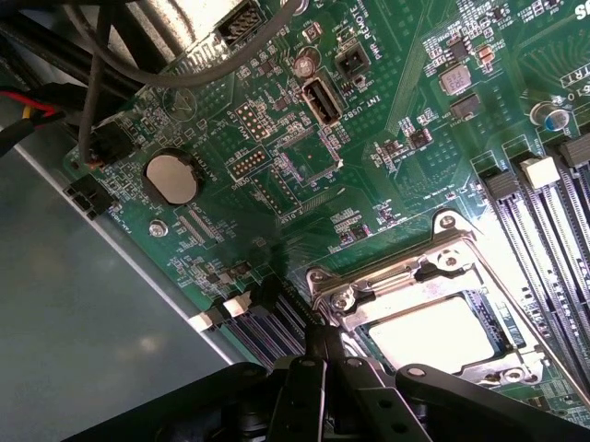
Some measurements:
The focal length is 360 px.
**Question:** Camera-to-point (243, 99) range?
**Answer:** 4.8 in, roughly.

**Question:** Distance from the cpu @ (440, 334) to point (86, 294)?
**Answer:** Straight line: 6.1 in.

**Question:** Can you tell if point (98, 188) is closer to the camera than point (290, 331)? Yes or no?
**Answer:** yes

